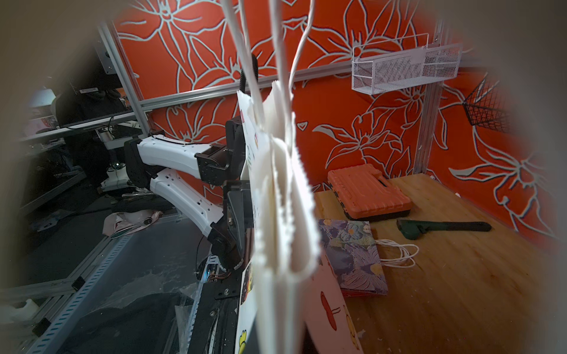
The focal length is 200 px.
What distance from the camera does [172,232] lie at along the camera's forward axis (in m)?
0.738

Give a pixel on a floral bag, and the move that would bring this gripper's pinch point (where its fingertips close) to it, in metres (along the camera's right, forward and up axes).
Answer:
(353, 254), offset (0.191, 0.407, -0.142)

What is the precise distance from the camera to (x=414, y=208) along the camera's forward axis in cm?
65.4

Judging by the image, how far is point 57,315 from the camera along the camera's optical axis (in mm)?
518

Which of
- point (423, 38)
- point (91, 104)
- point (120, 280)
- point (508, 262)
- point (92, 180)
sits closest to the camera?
point (508, 262)

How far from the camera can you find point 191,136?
0.727 m

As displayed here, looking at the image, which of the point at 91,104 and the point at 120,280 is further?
the point at 91,104

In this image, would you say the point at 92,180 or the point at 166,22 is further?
the point at 92,180

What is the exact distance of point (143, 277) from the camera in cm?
58.1

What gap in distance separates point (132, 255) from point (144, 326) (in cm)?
28.3

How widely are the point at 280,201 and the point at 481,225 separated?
0.748 m

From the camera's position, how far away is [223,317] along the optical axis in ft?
1.475

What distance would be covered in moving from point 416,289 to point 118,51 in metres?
0.990

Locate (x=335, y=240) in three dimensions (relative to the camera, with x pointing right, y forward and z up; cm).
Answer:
(15.9, 54.9, -17.5)

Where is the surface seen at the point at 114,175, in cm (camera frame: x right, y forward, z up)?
(-96.2, 117.0, -1.8)

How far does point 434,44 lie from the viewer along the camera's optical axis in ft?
2.175

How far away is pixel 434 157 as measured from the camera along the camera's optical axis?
788 millimetres

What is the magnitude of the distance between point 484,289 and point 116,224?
3.746ft
